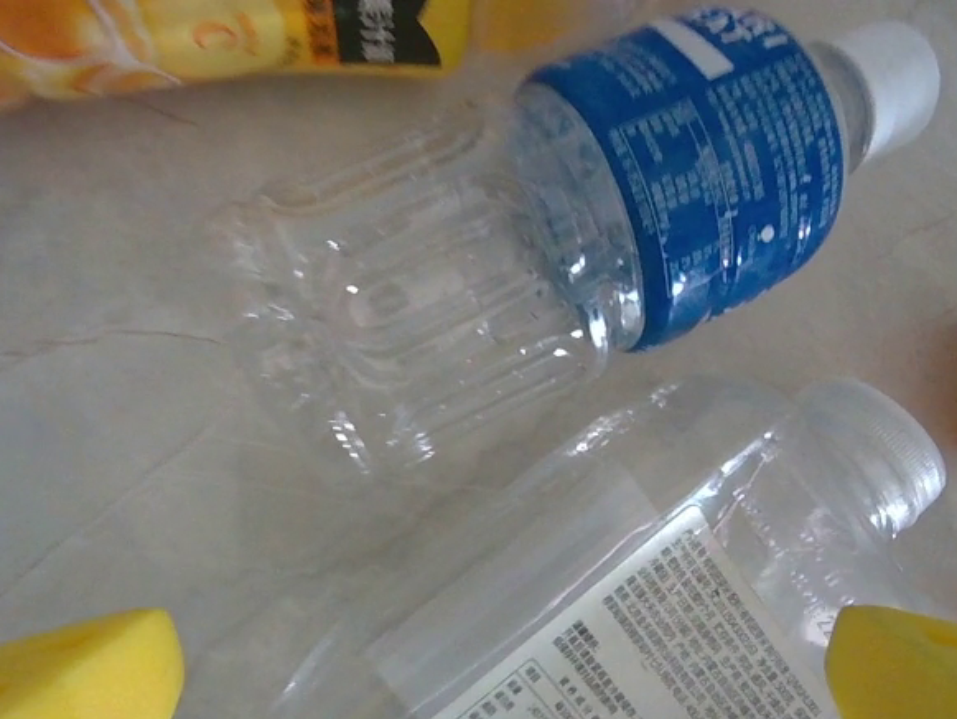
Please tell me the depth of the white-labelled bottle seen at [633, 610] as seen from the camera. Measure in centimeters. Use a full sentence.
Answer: Looking through the camera, the white-labelled bottle seen at [633, 610] is about 13.1 cm away.
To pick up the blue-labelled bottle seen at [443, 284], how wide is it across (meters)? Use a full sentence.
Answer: The true width of the blue-labelled bottle seen at [443, 284] is 0.058 m.
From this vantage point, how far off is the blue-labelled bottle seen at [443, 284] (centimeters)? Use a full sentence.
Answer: From the lens, the blue-labelled bottle seen at [443, 284] is about 11.4 cm away.
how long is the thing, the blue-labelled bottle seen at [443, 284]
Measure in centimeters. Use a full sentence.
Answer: The longest side of the blue-labelled bottle seen at [443, 284] is approximately 17.4 cm.
